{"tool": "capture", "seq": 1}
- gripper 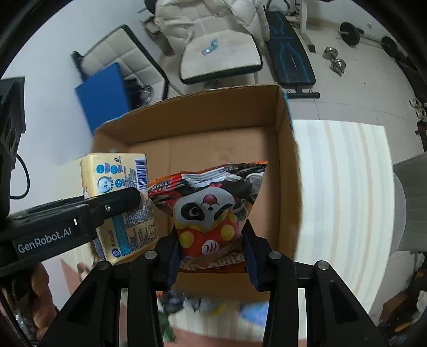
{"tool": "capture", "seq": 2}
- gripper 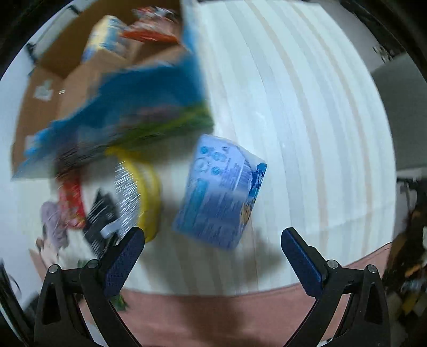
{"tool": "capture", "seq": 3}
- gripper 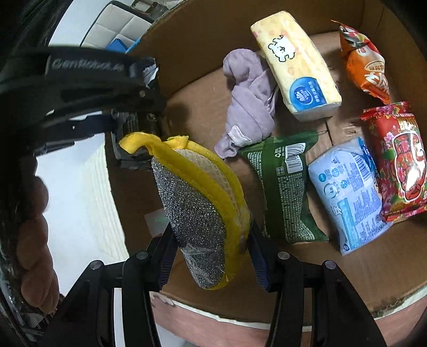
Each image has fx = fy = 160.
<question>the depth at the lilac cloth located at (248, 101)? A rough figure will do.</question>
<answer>0.13 m</answer>
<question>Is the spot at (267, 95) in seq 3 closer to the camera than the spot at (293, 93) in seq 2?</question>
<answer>Yes</answer>
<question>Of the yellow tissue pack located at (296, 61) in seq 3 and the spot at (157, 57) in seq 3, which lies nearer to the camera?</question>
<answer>The yellow tissue pack located at (296, 61) in seq 3</answer>
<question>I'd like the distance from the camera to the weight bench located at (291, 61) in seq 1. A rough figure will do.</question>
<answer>0.84 m</answer>
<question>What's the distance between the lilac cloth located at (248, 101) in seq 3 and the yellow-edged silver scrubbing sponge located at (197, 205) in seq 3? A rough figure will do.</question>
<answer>0.10 m</answer>
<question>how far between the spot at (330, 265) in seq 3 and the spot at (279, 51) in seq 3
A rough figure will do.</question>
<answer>0.14 m</answer>
